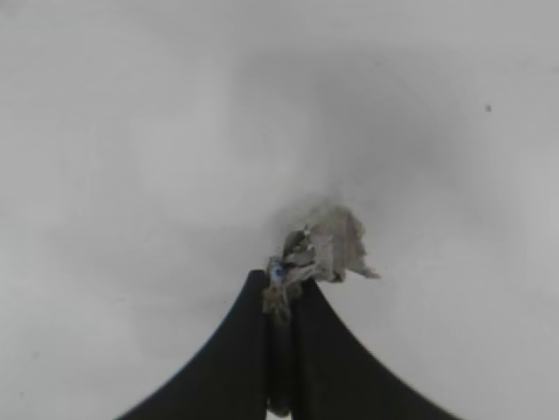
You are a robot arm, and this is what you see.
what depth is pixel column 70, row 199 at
11.7 centimetres
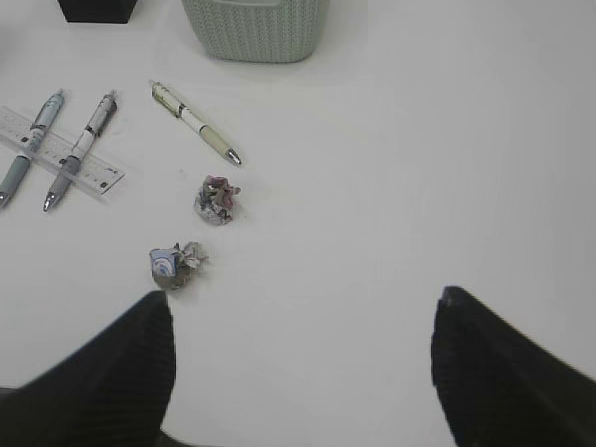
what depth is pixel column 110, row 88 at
50.2 centimetres
